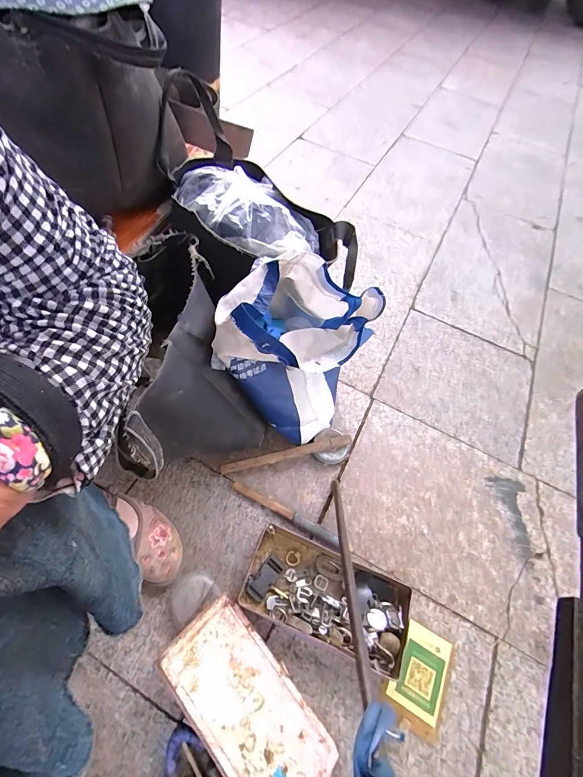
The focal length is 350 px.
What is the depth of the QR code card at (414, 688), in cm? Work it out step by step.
Edges: (427, 628), (407, 729)
Physical span ≈ 14.0 cm
Span in pixels = √((427 - 407)² + (729 - 628)²) = 103 px
Distance from the camera = focal length · physical span / span in pixels = 350 · 14.0 / 103 = 47.6 cm
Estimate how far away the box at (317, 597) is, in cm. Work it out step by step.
Edges: (249, 563), (406, 638)
Physical span ≈ 25.0 cm
Span in pixels = √((406 - 249)² + (638 - 563)²) = 174 px
Distance from the camera = focal length · physical span / span in pixels = 350 · 25.0 / 174 = 50.3 cm
